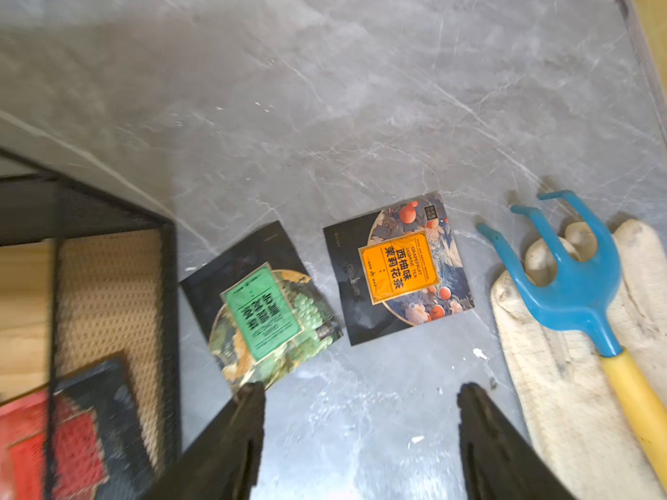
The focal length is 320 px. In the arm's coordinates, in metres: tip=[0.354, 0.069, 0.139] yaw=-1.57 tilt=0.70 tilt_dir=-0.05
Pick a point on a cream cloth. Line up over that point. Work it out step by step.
Cream cloth: at (582, 436)
Where the gripper would land: (349, 344)
Gap right in the image ≈ 0.158 m
Gap up in the image ≈ -0.055 m
Image right, in the arm's axes = (cos(yaw), sin(yaw)) = (cos(-1.57), sin(-1.57)) = (0.001, -1.000)
Image up, in the arm's axes = (-sin(yaw), cos(yaw)) = (1.000, 0.001)
Move = gap right × image right + gap up × image up = 0.158 × (0.001, -1.000) + (-0.055) × (1.000, 0.001) = (-0.055, -0.158) m
New position = tip + move = (0.354, 0.069) + (-0.055, -0.158) = (0.299, -0.089) m
Distance to move = √((-0.055)² + (-0.158)²) = 0.167 m
Lined up to begin with (within 0.02 m)? 0.167 ≥ 0.02, so no
